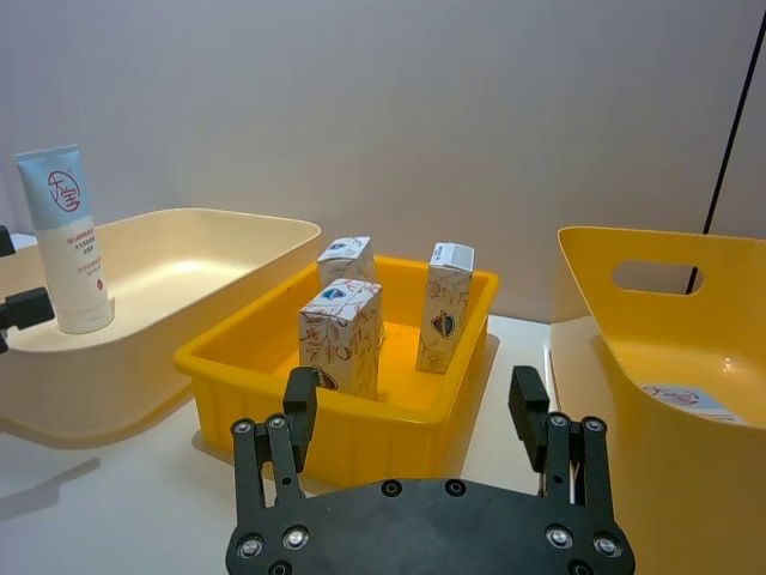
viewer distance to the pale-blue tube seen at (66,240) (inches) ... 16.8
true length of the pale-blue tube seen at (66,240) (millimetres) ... 175
